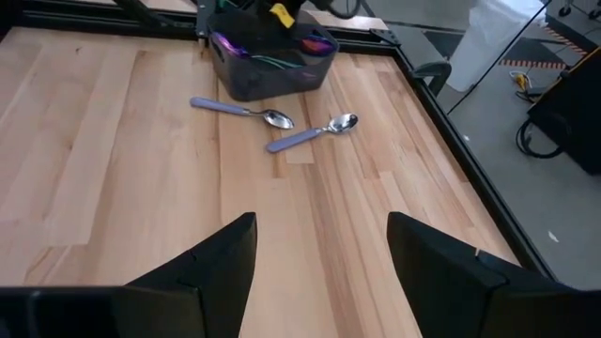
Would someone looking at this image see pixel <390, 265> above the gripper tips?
no
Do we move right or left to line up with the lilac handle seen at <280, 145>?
left
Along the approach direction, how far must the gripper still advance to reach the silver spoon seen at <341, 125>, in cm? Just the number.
40.7
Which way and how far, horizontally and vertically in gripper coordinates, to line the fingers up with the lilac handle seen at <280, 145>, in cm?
4.0 left and 6.9 down
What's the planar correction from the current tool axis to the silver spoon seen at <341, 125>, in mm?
59 right and 52 down
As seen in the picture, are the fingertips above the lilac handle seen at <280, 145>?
no
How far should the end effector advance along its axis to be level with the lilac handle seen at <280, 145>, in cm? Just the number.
34.5
